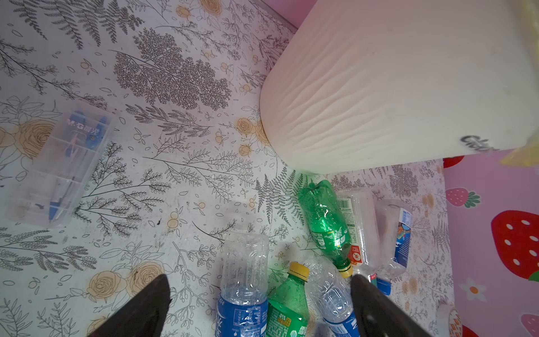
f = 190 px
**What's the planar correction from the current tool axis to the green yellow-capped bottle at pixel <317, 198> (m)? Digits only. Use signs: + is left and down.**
-0.095, 0.082

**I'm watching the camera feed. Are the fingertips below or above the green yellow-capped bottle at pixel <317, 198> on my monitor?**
below

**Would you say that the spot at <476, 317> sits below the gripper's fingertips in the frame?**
yes

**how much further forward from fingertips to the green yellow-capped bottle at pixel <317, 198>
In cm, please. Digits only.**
20.2

